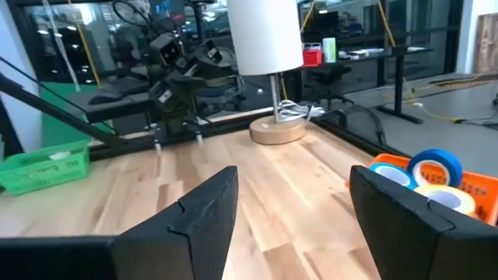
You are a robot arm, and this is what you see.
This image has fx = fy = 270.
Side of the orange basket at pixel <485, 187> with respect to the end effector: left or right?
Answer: Right.
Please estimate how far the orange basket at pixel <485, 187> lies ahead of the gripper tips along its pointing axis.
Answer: That'd be 0.184 metres.
